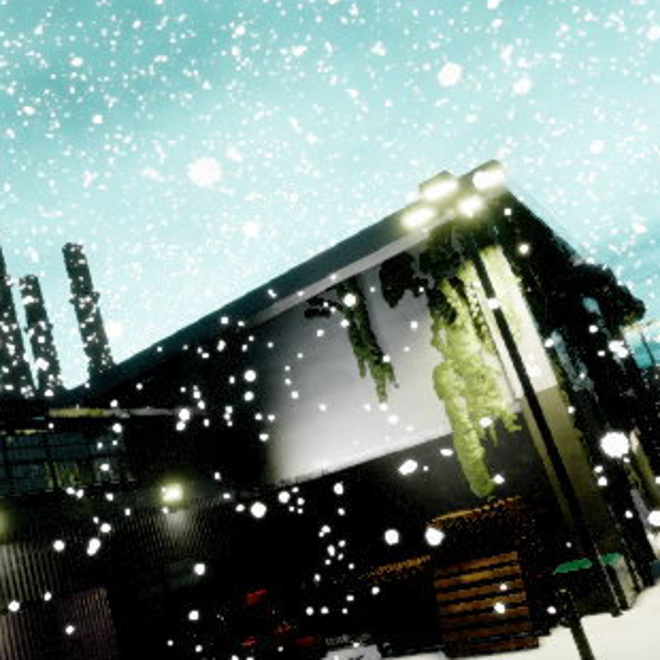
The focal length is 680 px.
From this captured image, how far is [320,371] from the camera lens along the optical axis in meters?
21.0

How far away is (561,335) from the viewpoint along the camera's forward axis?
80.8 ft

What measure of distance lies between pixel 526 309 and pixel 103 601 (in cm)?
1246

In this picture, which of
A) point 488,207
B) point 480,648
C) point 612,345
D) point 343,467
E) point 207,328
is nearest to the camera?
point 612,345

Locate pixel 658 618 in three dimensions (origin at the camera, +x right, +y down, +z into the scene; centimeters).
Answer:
(604, 549, 1367)

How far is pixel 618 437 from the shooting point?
5474 mm

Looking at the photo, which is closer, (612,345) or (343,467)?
(612,345)

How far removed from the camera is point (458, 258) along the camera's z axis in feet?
61.6

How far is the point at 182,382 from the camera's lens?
2352 cm

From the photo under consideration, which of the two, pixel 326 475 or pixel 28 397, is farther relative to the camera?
pixel 28 397

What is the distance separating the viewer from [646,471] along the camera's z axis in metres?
25.6

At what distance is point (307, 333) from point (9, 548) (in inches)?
434

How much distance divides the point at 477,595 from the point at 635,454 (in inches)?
510

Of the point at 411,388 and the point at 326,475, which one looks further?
the point at 326,475

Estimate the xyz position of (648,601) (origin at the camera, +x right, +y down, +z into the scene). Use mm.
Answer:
(6516, 5771, 15245)

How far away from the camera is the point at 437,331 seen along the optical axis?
19358mm

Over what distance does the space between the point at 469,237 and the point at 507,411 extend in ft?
15.5

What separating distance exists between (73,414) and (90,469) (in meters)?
1.46

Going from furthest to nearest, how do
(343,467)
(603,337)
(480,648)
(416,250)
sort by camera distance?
1. (603,337)
2. (343,467)
3. (416,250)
4. (480,648)

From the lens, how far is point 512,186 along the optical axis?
62.9ft

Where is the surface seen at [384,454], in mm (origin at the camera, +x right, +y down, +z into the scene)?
(1724, 4396, 23958)

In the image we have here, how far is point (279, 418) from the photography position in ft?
70.5

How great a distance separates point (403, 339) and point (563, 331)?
24.8 feet
